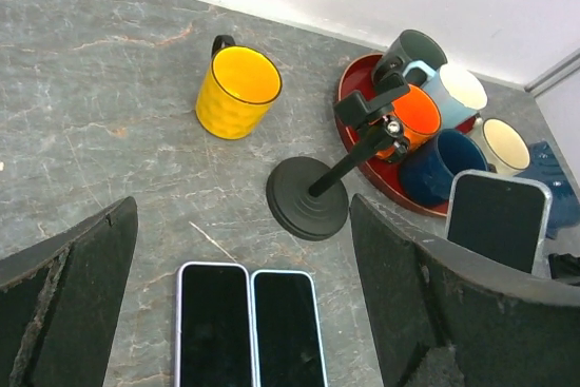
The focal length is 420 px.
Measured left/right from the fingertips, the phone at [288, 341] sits 0.042 m to the right.
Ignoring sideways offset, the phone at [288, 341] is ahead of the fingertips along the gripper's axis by 0.041 m.
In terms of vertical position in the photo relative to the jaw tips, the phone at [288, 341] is further down.
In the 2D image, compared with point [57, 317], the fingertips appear higher.
